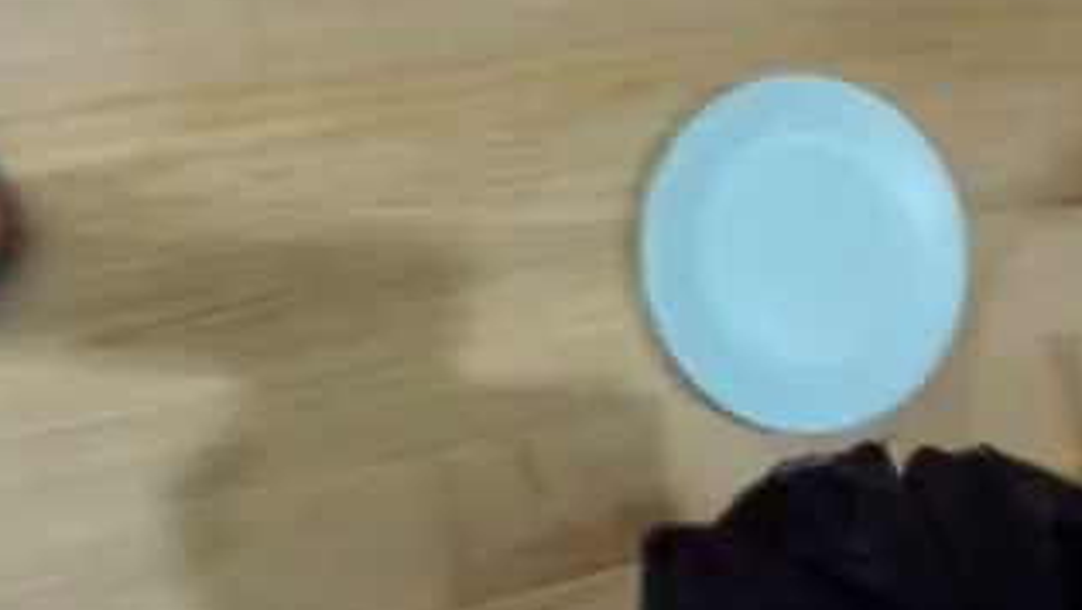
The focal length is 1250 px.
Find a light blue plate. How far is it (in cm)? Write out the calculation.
Pixel: (802, 221)
Opposite edges: (802, 77), (802, 433)
Apparent span = 433 - 77 = 356 px
True span ~ 11.5 cm
Depth = focal length * true span / apparent span = 1250 * 11.5 / 356 = 40.4 cm
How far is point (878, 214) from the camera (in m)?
0.41
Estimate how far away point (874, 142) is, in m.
0.41
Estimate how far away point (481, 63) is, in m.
0.38
